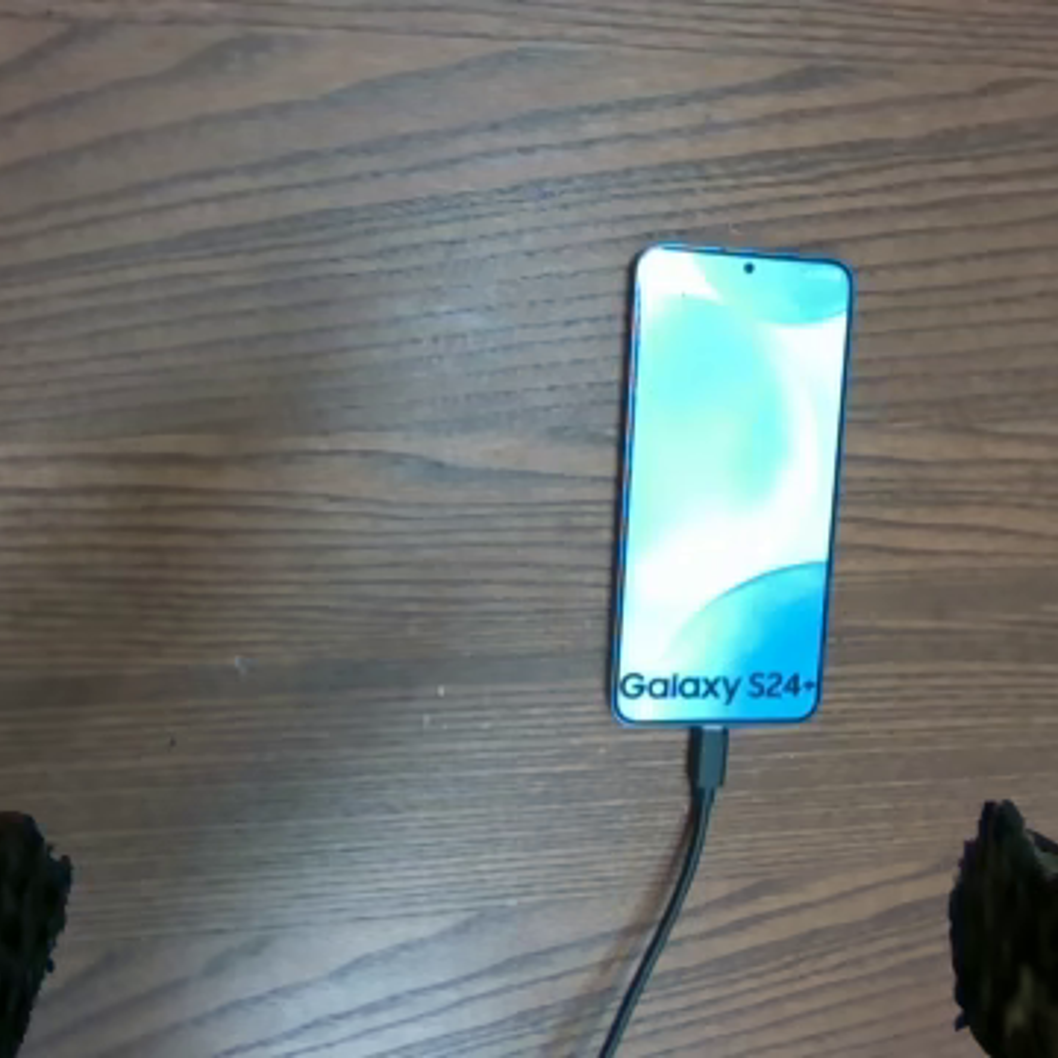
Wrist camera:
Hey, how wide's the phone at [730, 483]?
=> 74mm
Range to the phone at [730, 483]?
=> 318mm
